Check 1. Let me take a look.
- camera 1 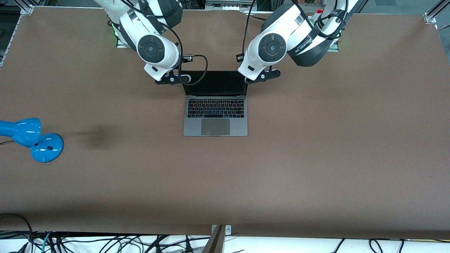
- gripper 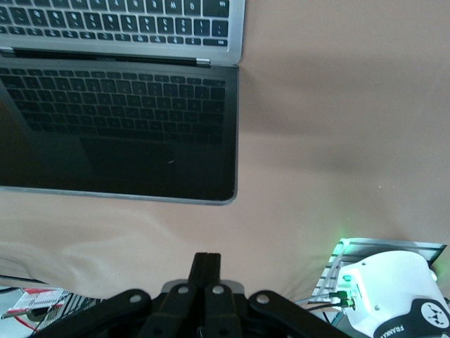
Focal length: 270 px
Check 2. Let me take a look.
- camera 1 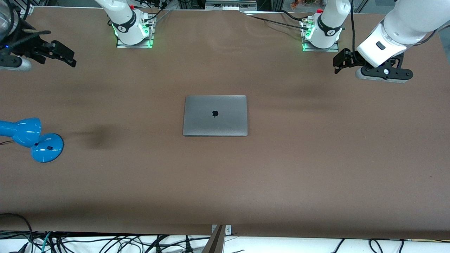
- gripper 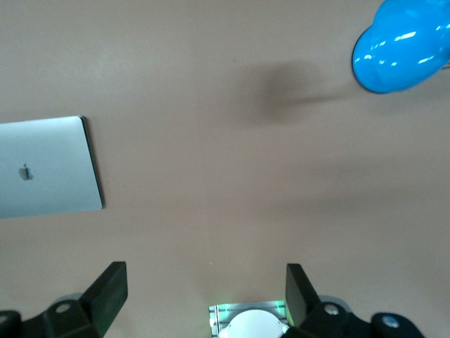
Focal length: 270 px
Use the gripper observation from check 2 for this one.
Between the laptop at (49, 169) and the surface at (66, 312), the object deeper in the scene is the laptop at (49, 169).
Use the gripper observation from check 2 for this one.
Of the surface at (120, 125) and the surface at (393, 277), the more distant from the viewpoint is the surface at (393, 277).
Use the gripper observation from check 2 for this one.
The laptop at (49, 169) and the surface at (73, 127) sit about 4.4 inches from each other.
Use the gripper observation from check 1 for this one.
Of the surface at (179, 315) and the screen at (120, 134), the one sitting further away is the screen at (120, 134).
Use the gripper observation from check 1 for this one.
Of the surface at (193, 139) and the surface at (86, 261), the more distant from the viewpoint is the surface at (86, 261).
